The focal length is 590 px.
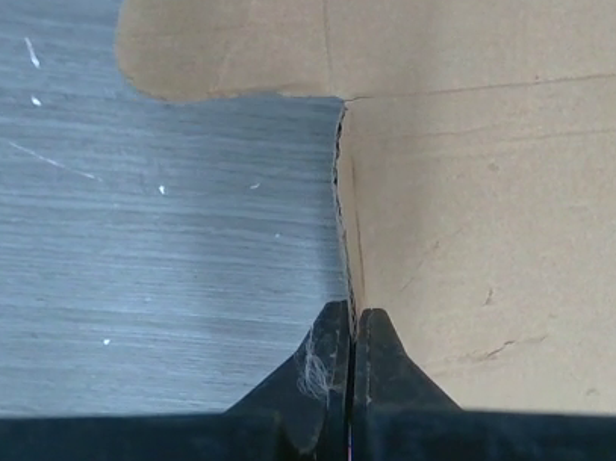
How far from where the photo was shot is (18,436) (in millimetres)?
35

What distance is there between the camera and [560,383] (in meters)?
0.251

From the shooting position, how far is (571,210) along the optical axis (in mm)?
230

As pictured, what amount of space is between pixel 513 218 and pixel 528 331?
51mm

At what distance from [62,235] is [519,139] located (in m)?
0.185

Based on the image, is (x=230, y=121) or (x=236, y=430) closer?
(x=236, y=430)

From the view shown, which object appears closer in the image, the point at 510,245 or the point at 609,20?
the point at 609,20

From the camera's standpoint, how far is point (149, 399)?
0.269 metres

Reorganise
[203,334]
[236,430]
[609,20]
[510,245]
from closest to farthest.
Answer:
[236,430]
[609,20]
[510,245]
[203,334]

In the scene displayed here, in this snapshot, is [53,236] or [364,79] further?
[53,236]

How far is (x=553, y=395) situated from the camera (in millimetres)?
253

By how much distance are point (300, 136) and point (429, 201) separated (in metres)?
0.056

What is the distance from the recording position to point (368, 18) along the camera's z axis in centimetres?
21.5

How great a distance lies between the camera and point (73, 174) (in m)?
0.240

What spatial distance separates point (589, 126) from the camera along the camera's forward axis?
0.220 metres

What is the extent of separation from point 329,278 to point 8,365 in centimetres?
14.5

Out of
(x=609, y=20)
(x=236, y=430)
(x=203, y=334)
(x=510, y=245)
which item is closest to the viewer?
(x=236, y=430)

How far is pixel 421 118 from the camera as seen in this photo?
0.732ft

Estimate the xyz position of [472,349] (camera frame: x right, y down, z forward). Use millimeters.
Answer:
(71, 51, 248)

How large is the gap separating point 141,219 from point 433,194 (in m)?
0.117

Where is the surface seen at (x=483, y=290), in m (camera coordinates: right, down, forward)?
(0.073, 0.025, 0.241)

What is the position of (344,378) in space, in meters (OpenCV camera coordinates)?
(0.006, 0.025, 0.098)

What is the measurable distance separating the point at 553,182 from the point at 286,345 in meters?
0.131
